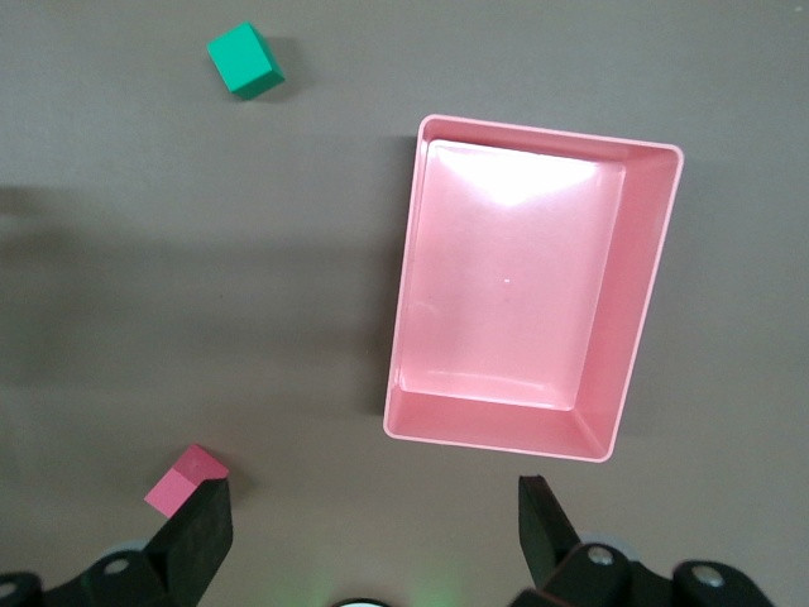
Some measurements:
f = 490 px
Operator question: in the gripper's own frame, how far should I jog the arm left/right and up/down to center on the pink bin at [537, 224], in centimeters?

right: 16.1 / up: 10.5

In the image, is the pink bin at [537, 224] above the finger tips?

yes

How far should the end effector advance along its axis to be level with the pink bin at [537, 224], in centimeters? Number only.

39.9

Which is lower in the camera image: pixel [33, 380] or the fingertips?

the fingertips

